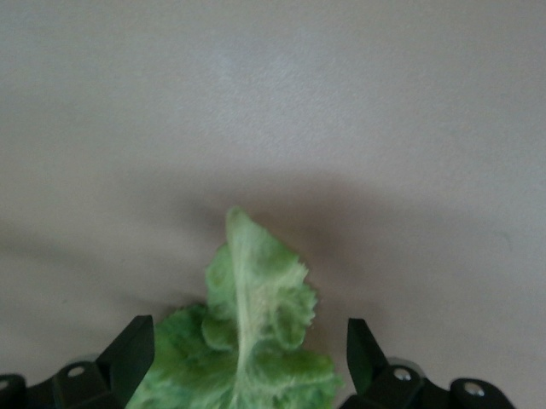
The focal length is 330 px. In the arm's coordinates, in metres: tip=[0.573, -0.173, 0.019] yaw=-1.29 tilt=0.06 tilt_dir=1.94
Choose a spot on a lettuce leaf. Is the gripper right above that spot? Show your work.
Lettuce leaf: at (230, 353)
Where the gripper would land: (253, 326)
Error right in the picture ≈ -0.015 m
Error up in the picture ≈ -0.024 m
Picture right, in the arm's axes = (cos(yaw), sin(yaw)) = (cos(-1.29), sin(-1.29)) = (0.277, -0.961)
Picture up, in the arm's axes = (-sin(yaw), cos(yaw)) = (0.961, 0.277)
Move = error right × picture right + error up × picture up = -0.015 × (0.277, -0.961) + (-0.024) × (0.961, 0.277) = (-0.027, 0.008) m
Goal = tip + move = (0.573, -0.173) + (-0.027, 0.008) = (0.546, -0.165) m
Distance to move = √((-0.027)² + 0.008²) = 0.028 m
Lined up (within 0.02 m)? 0.028 ≥ 0.02, so no
